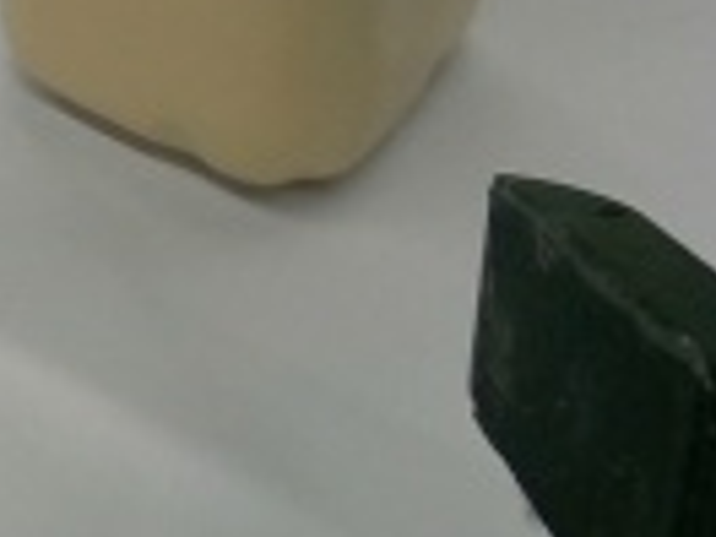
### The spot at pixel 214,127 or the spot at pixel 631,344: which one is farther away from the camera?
The spot at pixel 214,127

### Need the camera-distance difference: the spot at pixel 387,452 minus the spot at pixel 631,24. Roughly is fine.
Roughly -0.08 meters

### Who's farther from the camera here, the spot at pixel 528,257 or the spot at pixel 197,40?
The spot at pixel 197,40

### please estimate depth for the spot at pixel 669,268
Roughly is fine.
Roughly 0.09 meters

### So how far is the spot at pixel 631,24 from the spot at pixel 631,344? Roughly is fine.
Roughly 0.21 meters

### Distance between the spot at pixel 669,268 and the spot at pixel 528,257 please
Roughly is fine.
Roughly 0.01 meters

